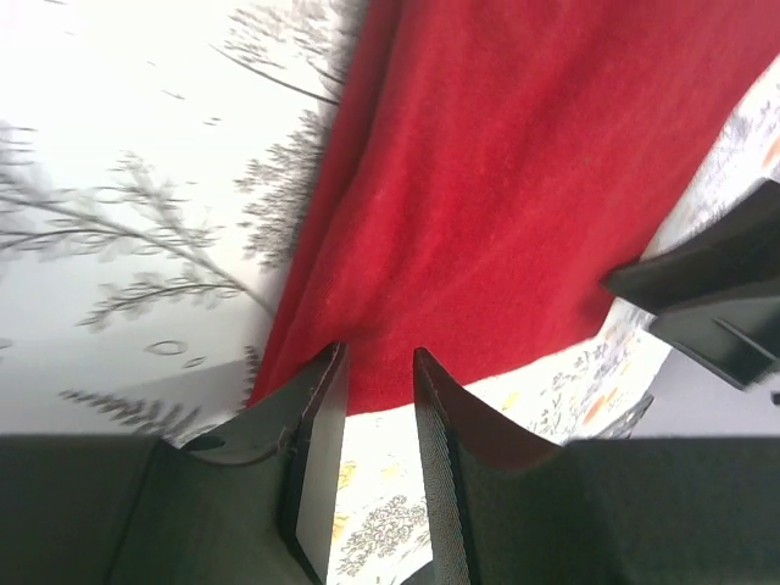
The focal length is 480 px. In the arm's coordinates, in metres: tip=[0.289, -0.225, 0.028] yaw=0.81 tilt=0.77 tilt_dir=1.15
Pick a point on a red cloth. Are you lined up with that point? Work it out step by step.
Red cloth: at (516, 145)
Going straight down, the gripper lands at: (361, 343)
Offset right in the image ≈ 0.064 m
Offset up in the image ≈ 0.050 m
Image right, in the arm's axes = (cos(yaw), sin(yaw)) = (cos(0.81), sin(0.81)) = (0.689, 0.724)
Image up, in the arm's axes = (-sin(yaw), cos(yaw)) = (-0.724, 0.689)
Move = offset right * image right + offset up * image up = 0.064 * (0.689, 0.724) + 0.050 * (-0.724, 0.689) = (0.008, 0.081) m
New position = tip + move = (0.289, -0.225) + (0.008, 0.081) = (0.297, -0.144) m
Length of the move = sqrt(0.008^2 + 0.081^2) = 0.081 m
Lined up (within 0.02 m)? 0.081 >= 0.02, so no
